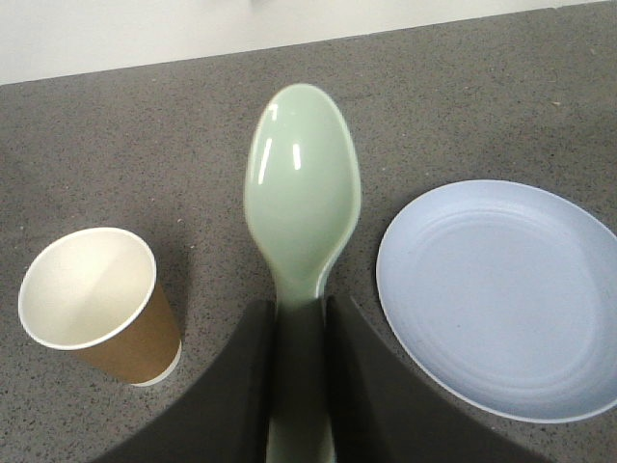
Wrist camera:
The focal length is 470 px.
Operator: Between point (401, 291) and point (381, 252), how far is it, in m?
Robot: They're about 0.039 metres apart.
Operator: What's the straight distance from point (278, 230) over to point (219, 234), in m?
Robot: I'd say 0.364 metres.
Operator: What depth would a depth sensor at the camera report for point (401, 291), in m?
Robot: That's 0.419 metres.
Operator: What's the camera depth reading for point (274, 154), in m?
Robot: The camera is 0.133 metres from point (274, 154).
Operator: Camera-to-point (381, 252) range, in m?
Robot: Depth: 0.427 metres.
Operator: From this vantage point, how far off is point (278, 230), in m?
Robot: It's about 0.127 metres away.
Operator: Not the pixel distance, the real one: how far is point (458, 190) from point (274, 154), in m?
Robot: ~0.372 metres
